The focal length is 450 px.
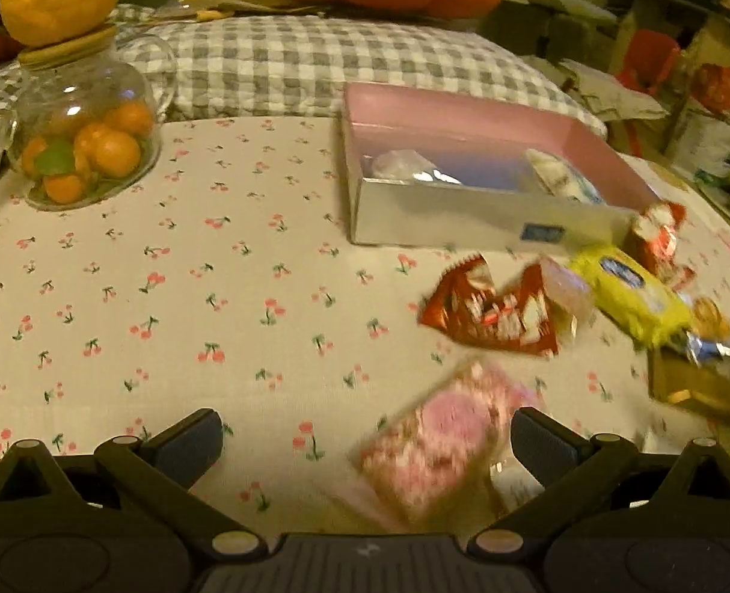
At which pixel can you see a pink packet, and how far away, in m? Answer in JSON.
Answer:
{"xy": [442, 449], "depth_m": 0.160}

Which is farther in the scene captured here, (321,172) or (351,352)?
(321,172)

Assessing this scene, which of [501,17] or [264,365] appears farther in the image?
[501,17]

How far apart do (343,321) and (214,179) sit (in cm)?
17.4

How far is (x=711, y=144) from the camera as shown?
1.261 m

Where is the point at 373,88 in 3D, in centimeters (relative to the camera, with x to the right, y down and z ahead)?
(0.8, -19.9, 39.5)

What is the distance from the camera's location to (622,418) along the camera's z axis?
0.201 m

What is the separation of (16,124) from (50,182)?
5.7 centimetres

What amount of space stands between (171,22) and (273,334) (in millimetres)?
506

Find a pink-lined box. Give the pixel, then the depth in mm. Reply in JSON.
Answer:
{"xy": [466, 106], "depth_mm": 417}

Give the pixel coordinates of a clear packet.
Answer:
(400,166)

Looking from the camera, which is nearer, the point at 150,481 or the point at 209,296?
the point at 150,481

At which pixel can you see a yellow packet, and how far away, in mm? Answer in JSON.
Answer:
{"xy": [631, 293], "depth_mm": 245}

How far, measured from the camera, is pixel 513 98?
0.461m

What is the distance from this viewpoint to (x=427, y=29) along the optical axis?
20.53 inches

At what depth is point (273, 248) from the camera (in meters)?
0.275

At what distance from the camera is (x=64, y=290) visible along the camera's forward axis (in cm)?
23.0

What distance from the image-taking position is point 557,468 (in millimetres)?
104

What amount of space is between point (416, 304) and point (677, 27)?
7.206ft

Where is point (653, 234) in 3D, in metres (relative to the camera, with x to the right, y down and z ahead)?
(0.206, -0.045, 0.270)

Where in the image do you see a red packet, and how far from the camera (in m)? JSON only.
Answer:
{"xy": [490, 308], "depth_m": 0.213}

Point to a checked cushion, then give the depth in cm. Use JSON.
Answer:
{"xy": [322, 61], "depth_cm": 41.2}

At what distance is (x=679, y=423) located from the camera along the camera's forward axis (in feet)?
0.659
